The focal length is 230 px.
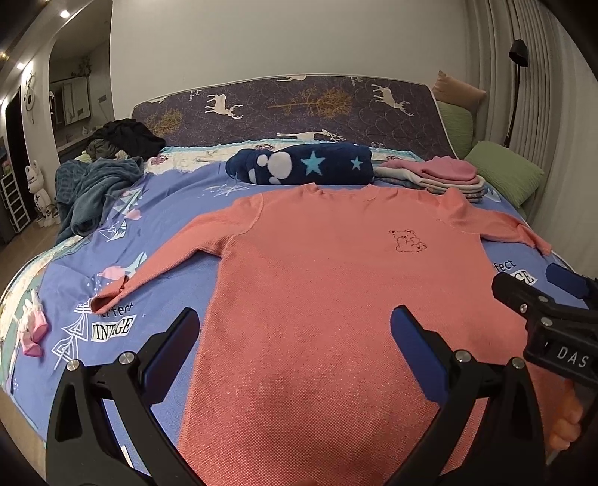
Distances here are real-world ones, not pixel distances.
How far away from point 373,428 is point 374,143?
1.106 metres

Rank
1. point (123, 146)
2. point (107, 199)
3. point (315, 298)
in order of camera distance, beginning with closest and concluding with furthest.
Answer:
point (315, 298)
point (107, 199)
point (123, 146)

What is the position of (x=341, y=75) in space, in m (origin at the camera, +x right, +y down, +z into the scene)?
(0.261, -0.983, 1.079)

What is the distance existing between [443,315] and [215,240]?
28.4cm

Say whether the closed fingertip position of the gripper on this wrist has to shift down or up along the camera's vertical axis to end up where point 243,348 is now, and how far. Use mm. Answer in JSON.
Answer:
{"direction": "down", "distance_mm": 56}

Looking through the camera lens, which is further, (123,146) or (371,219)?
(123,146)

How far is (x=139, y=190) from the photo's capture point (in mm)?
716

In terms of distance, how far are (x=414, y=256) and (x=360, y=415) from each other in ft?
0.691

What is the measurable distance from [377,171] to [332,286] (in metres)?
0.484

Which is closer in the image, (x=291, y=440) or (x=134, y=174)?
(x=291, y=440)

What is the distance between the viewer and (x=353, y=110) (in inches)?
41.88

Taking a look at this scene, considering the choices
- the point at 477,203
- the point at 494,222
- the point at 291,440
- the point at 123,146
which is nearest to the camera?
the point at 291,440

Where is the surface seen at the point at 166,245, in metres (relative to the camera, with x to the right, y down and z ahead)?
(-0.226, 0.004, 0.358)

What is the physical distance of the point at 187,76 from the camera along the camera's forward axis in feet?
3.554

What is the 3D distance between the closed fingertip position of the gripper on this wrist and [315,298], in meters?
0.098

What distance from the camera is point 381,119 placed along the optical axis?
3.462ft

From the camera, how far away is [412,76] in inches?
41.99

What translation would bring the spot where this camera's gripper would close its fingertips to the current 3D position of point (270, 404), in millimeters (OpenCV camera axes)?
(-20, 86, 11)

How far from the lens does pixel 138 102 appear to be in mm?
1145

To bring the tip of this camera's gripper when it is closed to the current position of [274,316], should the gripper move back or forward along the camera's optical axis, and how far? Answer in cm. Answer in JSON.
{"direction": "forward", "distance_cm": 7.8}

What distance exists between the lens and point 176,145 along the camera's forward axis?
1.015m

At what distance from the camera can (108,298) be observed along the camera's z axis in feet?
0.923

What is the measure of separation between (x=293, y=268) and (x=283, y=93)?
46.48 inches

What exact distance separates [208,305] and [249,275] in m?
0.058

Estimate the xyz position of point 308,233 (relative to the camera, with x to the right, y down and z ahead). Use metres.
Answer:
(0.017, -0.013, 0.314)

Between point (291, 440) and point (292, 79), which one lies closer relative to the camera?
point (291, 440)

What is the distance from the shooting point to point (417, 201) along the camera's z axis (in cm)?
39.4
